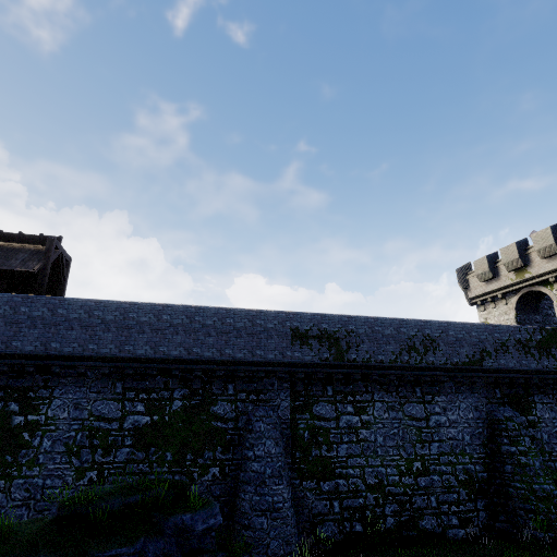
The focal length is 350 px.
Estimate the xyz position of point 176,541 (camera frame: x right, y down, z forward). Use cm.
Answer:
(-313, 797, 1041)

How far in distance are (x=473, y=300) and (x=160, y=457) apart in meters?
26.9

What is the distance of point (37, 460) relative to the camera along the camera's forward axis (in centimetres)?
1345

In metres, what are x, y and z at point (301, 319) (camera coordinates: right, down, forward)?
(1.12, 2.13, 17.93)

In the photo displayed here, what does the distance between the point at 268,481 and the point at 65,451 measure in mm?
8408

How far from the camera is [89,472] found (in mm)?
13822

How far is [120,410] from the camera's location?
14821 mm

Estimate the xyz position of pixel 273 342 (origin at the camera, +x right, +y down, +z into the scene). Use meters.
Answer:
(-0.32, 3.17, 17.14)

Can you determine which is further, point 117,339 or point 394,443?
point 394,443

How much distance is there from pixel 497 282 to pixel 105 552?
29.3 meters

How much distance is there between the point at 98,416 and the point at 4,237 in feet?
35.2

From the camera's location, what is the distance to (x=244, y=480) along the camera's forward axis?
48.0 ft

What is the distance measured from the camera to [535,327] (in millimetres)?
21839

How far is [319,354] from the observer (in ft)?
57.7

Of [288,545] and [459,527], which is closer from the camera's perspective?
[288,545]

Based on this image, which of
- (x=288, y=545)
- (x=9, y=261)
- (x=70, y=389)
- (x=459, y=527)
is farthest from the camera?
(x=459, y=527)

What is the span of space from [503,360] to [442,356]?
3915 millimetres

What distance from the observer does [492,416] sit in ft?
63.9

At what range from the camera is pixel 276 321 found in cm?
1753

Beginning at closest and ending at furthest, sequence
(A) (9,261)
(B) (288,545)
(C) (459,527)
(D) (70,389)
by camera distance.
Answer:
1. (B) (288,545)
2. (D) (70,389)
3. (A) (9,261)
4. (C) (459,527)

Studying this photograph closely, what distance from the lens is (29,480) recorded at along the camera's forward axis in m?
13.2

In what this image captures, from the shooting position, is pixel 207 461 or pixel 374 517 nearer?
pixel 207 461

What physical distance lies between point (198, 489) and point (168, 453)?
6.50 ft
